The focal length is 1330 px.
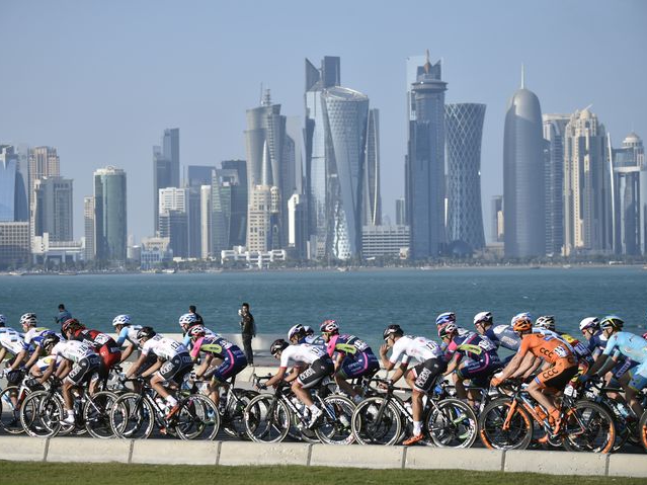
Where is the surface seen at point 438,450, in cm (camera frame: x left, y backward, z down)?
(-140, -1611, 252)

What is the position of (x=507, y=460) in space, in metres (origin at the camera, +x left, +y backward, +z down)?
(-2.18, -15.68, 2.57)

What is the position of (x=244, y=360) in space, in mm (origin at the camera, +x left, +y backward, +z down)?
(1128, -18928, 1693)

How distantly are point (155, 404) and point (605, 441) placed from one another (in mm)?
6152

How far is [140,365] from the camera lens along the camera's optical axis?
18742 mm

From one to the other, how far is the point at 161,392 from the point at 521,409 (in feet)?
16.3

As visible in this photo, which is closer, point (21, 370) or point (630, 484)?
point (630, 484)

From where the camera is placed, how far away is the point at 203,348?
1861 cm

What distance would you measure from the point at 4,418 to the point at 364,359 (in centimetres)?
585

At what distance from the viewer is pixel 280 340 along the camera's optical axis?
1848cm

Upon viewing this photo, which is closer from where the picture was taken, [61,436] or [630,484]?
[630,484]

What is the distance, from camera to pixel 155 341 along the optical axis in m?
18.5

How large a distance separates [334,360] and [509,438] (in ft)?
9.95

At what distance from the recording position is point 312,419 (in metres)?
17.8

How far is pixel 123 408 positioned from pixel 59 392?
1.21m

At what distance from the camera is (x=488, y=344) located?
18.2 m

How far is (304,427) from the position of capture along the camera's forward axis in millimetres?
17951

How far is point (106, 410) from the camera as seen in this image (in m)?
18.6

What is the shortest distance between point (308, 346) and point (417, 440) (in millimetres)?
2035

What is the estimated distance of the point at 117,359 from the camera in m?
19.4
